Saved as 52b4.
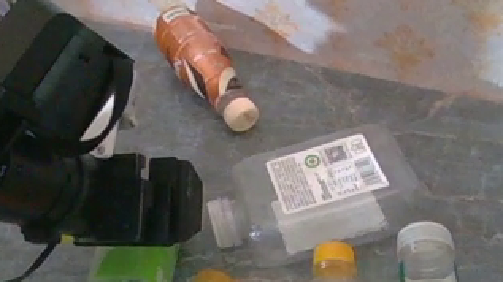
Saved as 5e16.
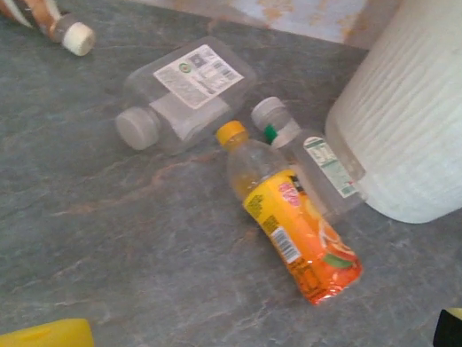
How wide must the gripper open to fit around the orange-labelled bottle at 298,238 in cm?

5.5 cm.

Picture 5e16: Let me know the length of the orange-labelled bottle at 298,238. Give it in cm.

20.3 cm.

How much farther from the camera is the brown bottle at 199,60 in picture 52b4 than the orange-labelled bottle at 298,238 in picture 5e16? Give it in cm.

30.3 cm.

